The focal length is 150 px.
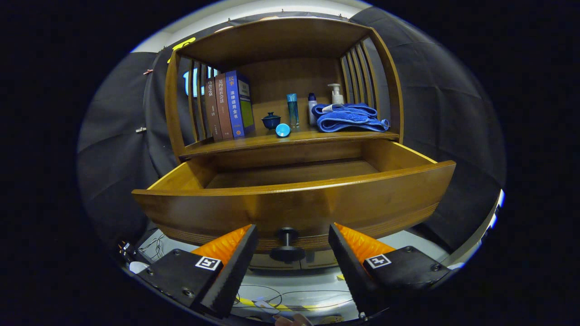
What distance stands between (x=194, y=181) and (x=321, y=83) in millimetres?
623

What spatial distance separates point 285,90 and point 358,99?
0.297 metres

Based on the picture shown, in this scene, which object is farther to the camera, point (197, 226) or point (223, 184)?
point (223, 184)

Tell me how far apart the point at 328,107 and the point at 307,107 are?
28.3cm

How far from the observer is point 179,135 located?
0.282 metres

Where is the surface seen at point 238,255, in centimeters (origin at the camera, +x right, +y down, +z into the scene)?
(-3.9, 7.0, 8.2)

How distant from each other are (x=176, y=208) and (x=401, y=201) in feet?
0.952

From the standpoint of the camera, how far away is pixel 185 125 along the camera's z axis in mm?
860

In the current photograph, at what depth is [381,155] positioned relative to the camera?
334 millimetres

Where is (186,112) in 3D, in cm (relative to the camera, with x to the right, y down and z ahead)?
(-80.0, -48.6, 81.8)

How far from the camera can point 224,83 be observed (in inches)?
14.54

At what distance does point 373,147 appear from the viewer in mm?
371

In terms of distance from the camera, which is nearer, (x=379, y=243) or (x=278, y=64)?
(x=379, y=243)

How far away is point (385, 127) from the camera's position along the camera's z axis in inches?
11.46

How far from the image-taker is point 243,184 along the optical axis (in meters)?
0.370

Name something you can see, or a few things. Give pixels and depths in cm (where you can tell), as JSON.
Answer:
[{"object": "drawer knob", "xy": [287, 237]}, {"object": "blue book", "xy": [238, 104], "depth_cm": 41.0}, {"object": "square black-and-white coded marker", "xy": [208, 262], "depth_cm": 6.0}]

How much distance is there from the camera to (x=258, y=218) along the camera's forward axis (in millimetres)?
147

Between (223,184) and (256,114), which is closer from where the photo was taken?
(223,184)
